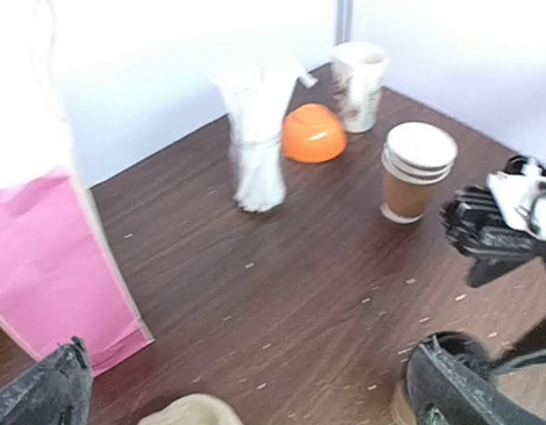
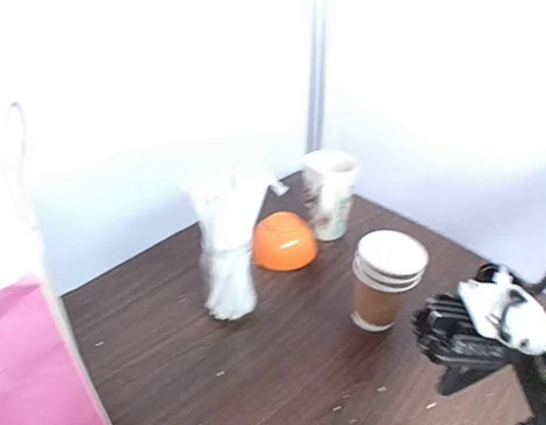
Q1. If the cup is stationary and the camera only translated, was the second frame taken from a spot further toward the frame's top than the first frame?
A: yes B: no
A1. A

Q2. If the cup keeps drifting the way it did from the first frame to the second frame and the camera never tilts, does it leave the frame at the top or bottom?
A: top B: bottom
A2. B

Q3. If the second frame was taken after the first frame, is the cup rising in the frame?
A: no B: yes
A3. A

